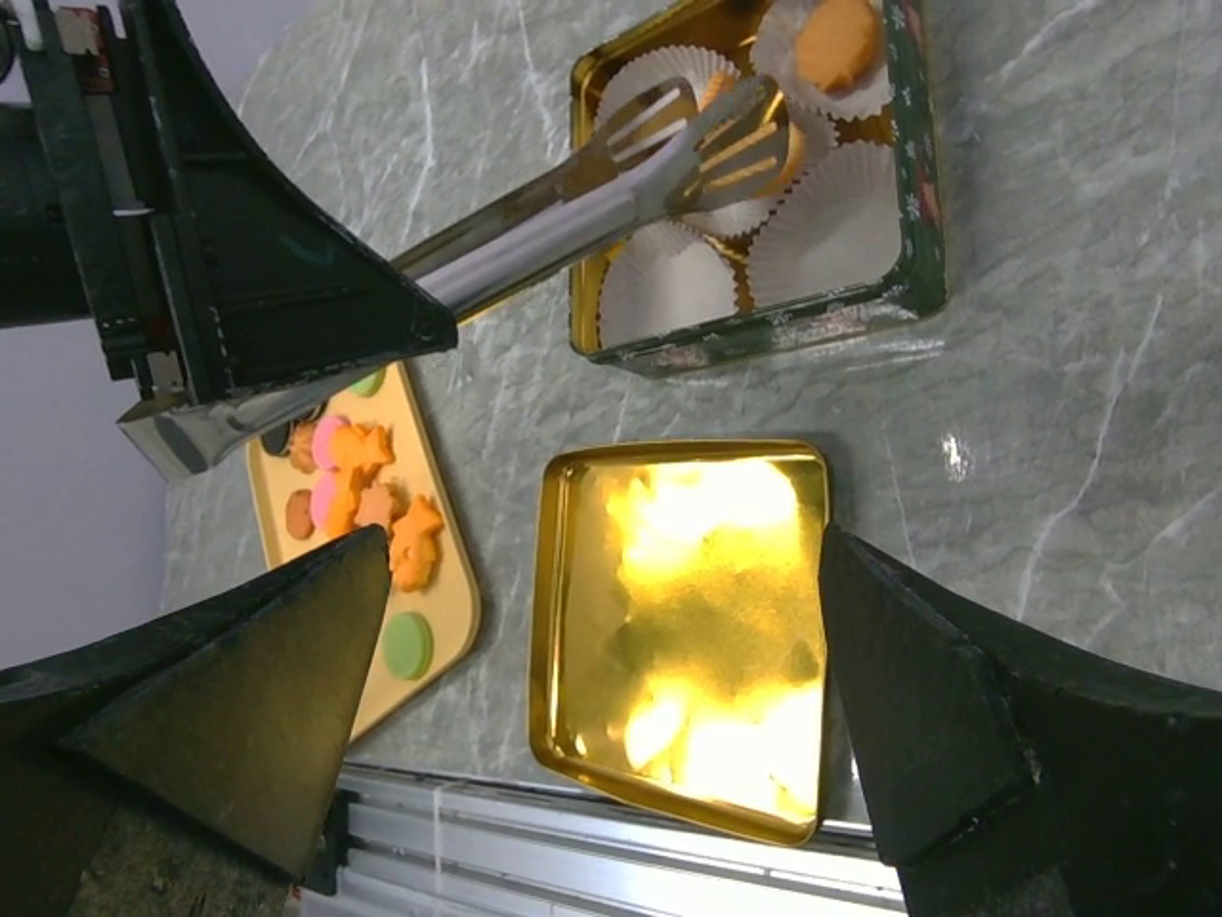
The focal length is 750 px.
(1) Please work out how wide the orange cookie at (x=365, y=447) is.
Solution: It measures about 1.4 inches.
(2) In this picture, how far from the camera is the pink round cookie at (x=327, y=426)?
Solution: That's 23.3 inches.
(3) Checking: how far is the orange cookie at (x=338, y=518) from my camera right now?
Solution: Close to 21.8 inches.
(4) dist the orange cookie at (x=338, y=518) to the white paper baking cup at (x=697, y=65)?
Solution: Roughly 15.4 inches in a straight line.
